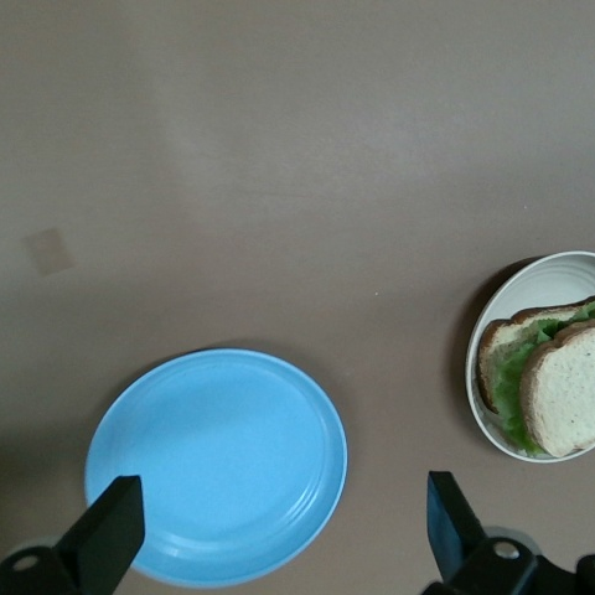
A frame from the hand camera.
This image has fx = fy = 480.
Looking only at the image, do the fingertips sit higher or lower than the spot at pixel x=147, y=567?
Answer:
In the image, the fingertips appear higher than the spot at pixel x=147, y=567.
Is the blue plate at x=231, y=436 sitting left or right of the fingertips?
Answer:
Left.
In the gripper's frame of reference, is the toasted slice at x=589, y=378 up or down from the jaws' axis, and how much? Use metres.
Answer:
It's 0.023 m down.
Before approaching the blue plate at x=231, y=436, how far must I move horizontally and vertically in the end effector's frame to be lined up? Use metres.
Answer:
It's 0.060 m left and 0.064 m down.
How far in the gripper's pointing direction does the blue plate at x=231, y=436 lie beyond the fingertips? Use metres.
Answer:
Roughly 0.214 m.
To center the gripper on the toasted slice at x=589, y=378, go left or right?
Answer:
That's right.
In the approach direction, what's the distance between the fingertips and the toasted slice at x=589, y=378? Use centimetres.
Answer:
23.8 cm in the pointing direction.
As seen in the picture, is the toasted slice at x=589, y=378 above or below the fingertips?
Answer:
In the picture, the toasted slice at x=589, y=378 is above the fingertips.
